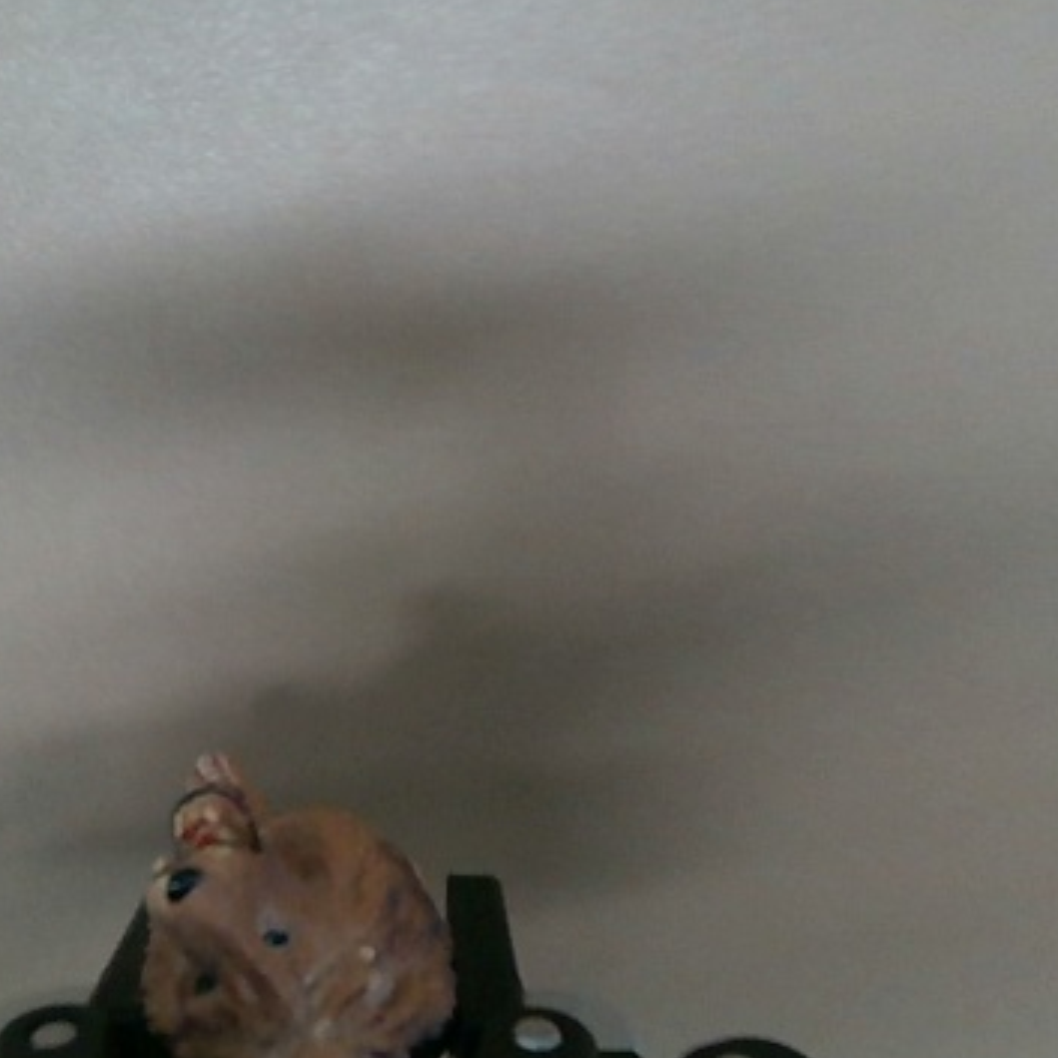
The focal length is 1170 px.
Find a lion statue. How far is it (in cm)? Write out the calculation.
Pixel: (295, 969)
Opposite edges: (142, 979), (456, 991)
Size in pixels = √((456 − 142)² + (991 − 979)²) = 314 px
Physical size ≈ 3.5 cm
Depth = focal length × physical size ÷ size in pixels = 1170 × 3.5 ÷ 314 = 13.0 cm
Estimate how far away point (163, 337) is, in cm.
19.2
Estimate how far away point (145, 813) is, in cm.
21.6
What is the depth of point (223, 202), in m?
0.19
